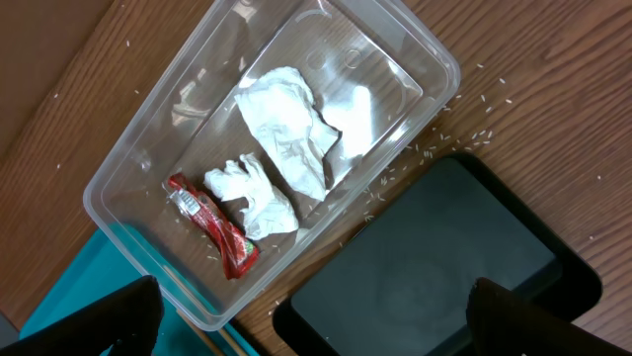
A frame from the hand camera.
Give me the range from the camera to the red-and-white wrapper near (x=213, y=222). In centimeters, please. Use a full sentence. In this image, the depth of the red-and-white wrapper near (x=213, y=222) is roughly 36.6 cm.
Compare the spot at pixel (x=233, y=189) with the spot at pixel (x=70, y=248): which one is closer to the camera? Use a full sentence. The nearer to the camera, of the spot at pixel (x=233, y=189) and the spot at pixel (x=70, y=248), is the spot at pixel (x=233, y=189).
The black tray near (x=445, y=267) is how far from the camera? In centimeters, please. Use a full sentence. From where the picture was taken, the black tray near (x=445, y=267) is about 33.4 cm away.
What depth would a depth sensor at the camera report for the tub near (x=138, y=169)? In centimeters, please. Use a full sentence. The tub near (x=138, y=169) has a depth from the camera of 34.1 cm.
Is the spot at pixel (x=180, y=174) more distant from the camera than 90 cm? No
